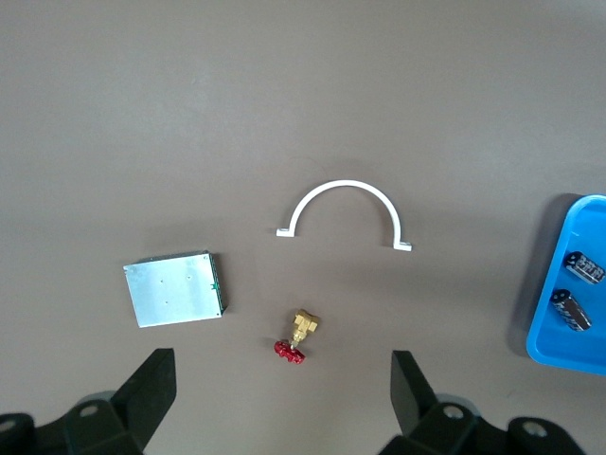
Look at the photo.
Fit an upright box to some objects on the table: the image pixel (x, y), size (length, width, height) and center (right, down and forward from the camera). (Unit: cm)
brass valve: [305, 323]; [5.5, 3.5, 2.6]; [-0.5, 15.2, 57.0] cm

